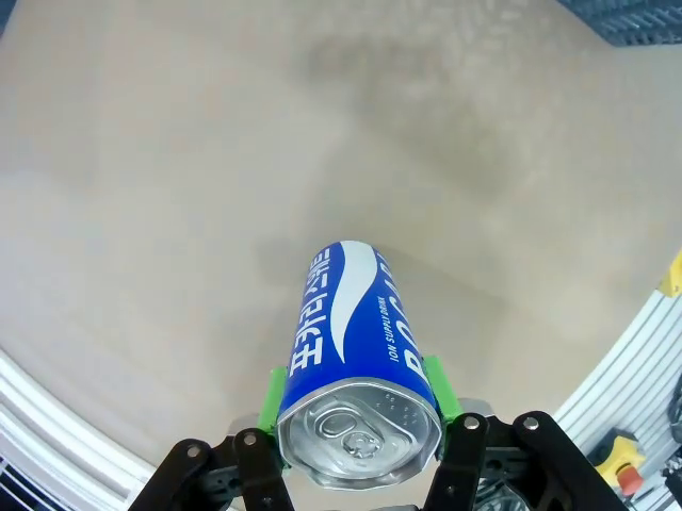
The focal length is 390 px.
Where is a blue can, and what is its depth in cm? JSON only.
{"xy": [358, 425], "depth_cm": 10.7}
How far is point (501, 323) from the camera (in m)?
0.26
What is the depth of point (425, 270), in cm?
24.5
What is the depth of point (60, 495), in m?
0.39
